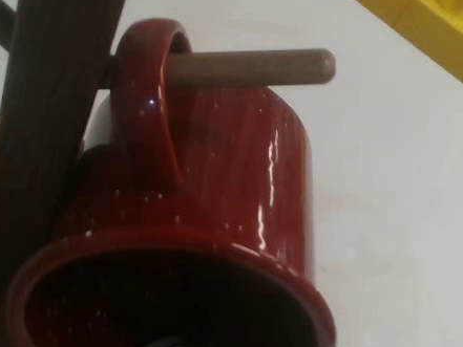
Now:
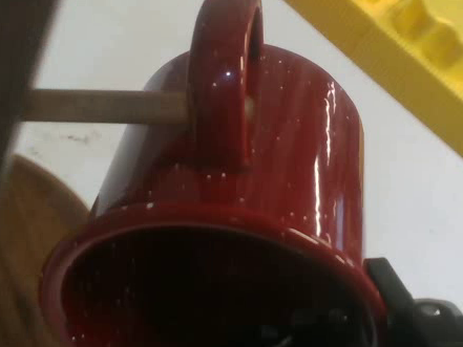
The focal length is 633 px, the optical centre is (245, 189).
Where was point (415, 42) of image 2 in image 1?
[458, 15]
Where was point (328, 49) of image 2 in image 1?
[373, 22]
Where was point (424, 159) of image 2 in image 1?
out of view
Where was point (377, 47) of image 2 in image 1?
[418, 22]
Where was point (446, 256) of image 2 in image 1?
out of view
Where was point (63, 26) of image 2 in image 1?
hidden
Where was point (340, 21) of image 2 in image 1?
out of view
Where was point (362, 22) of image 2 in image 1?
out of view
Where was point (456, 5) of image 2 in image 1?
out of view
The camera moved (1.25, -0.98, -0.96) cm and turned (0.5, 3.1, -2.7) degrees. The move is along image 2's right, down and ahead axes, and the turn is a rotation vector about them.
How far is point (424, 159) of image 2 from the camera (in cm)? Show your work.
Match in image 1: out of view, so can't triangulate
Estimated depth ≈ 50.8 cm
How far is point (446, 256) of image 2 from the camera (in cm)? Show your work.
Match in image 1: out of view, so can't triangulate
Estimated depth ≈ 45.1 cm
